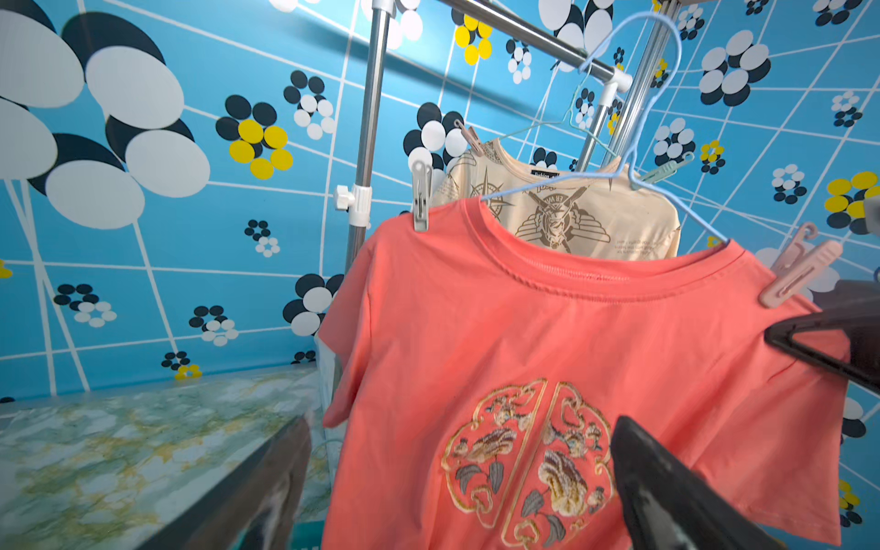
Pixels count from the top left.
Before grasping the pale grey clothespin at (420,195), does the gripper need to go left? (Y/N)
Y.

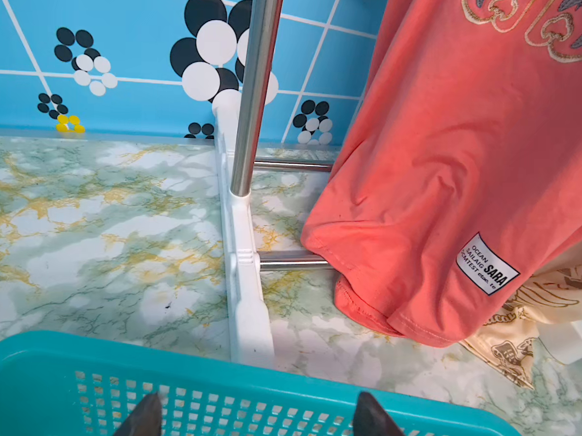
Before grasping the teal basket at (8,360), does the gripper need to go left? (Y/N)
Y.

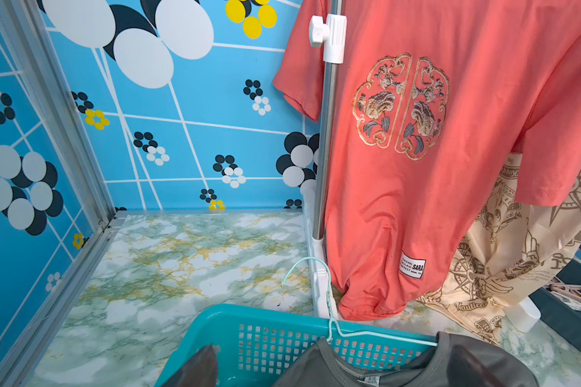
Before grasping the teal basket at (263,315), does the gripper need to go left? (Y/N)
Y.

